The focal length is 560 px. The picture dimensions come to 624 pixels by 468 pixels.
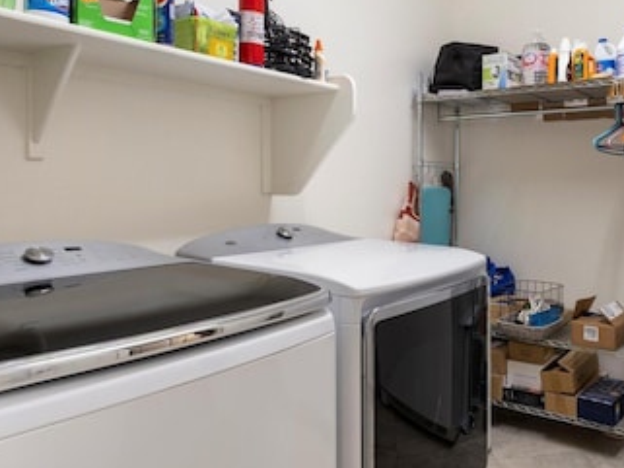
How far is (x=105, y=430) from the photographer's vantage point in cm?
81

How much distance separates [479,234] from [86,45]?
2.21 metres

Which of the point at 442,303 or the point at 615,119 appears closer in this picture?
the point at 442,303

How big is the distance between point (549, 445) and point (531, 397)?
0.71 ft

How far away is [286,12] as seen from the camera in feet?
6.78

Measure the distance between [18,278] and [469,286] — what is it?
3.45ft

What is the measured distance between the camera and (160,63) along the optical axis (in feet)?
4.87

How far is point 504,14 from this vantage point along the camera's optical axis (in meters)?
2.83

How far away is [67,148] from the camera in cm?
153

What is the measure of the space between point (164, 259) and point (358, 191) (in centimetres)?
111

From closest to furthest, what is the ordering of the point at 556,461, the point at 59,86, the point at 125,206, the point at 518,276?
the point at 59,86, the point at 125,206, the point at 556,461, the point at 518,276

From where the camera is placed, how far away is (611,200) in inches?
96.9

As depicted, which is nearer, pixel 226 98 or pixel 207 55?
pixel 207 55

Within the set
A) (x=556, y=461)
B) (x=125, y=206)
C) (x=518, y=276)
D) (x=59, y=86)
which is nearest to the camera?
(x=59, y=86)

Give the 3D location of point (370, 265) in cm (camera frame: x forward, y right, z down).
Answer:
(142, 16, 8)

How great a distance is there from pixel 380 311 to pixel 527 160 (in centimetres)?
187

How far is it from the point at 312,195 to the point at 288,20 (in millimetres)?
658

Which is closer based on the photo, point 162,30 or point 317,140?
point 162,30

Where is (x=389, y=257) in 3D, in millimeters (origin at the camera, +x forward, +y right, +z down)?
(1538, 225, 63)

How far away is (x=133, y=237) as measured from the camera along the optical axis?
166cm

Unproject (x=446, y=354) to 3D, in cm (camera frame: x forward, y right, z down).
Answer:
(147, 37, 32)

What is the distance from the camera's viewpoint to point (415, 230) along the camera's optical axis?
102 inches

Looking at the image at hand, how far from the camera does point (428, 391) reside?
142cm
